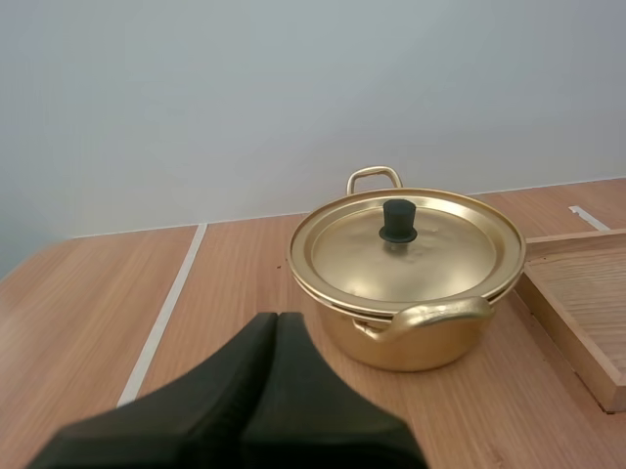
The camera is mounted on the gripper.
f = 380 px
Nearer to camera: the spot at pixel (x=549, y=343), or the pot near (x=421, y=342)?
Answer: pot near (x=421, y=342)
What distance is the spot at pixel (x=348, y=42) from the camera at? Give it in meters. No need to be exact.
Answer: 0.40
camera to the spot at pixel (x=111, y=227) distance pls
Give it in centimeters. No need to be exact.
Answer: 50
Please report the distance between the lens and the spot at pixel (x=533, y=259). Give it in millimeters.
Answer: 350
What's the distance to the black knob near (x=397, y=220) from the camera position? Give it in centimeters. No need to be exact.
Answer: 27
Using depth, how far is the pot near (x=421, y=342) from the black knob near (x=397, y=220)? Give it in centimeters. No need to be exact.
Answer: 8
